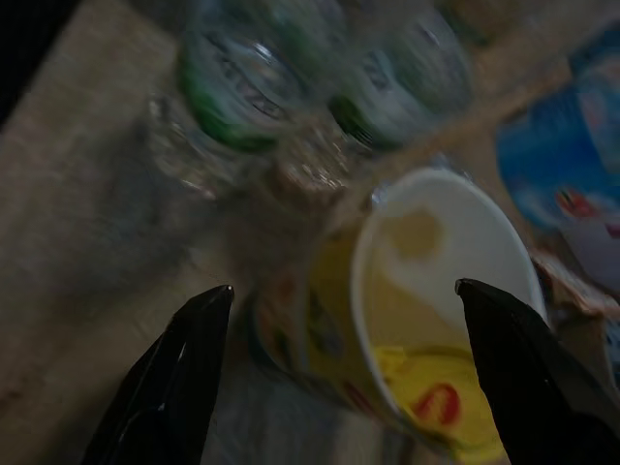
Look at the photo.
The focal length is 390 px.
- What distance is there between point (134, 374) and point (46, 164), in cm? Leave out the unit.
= 12.9
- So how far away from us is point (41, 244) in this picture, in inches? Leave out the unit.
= 6.1
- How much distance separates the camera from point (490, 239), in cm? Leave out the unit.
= 15.4
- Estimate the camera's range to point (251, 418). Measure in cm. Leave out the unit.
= 18.3
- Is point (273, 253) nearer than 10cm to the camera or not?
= no
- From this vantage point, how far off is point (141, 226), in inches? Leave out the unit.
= 7.0
